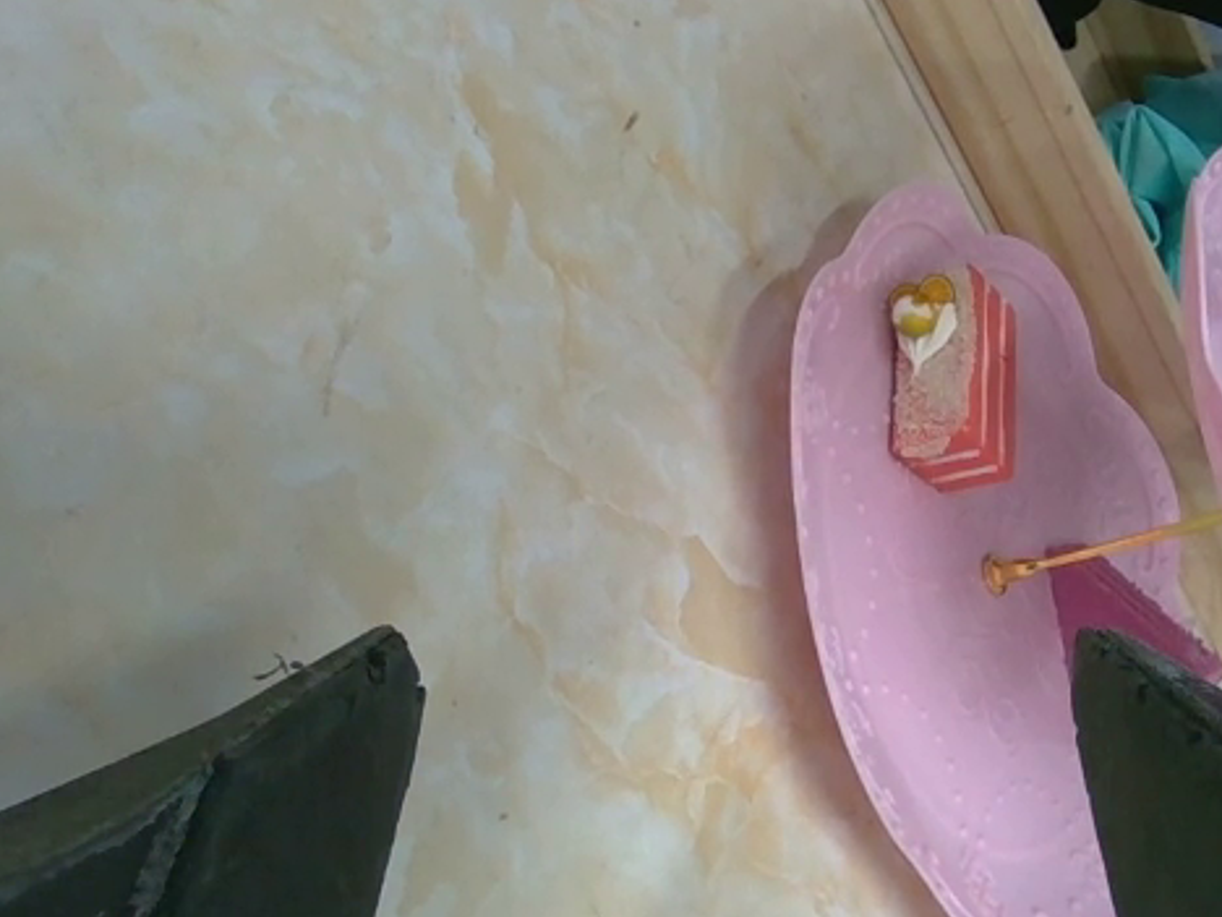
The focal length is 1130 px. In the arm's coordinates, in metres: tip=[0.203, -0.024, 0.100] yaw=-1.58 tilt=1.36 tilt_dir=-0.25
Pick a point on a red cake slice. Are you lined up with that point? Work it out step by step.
Red cake slice: at (954, 429)
Spot straight below the gripper: (370, 711)
Offset right in the picture ≈ 0.163 m
Offset up in the picture ≈ 0.105 m
Picture right, in the arm's axes = (cos(yaw), sin(yaw)) = (cos(-1.58), sin(-1.58)) = (-0.009, -1.000)
Picture up, in the arm's axes = (-sin(yaw), cos(yaw)) = (1.000, -0.009)
Move = offset right × picture right + offset up × picture up = 0.163 × (-0.009, -1.000) + 0.105 × (1.000, -0.009) = (0.104, -0.164) m
New position = tip + move = (0.203, -0.024) + (0.104, -0.164) = (0.307, -0.188) m
Length of the move = √(0.104² + (-0.164)²) = 0.194 m
Lined up (within 0.02 m)? 0.194 ≥ 0.02, so no
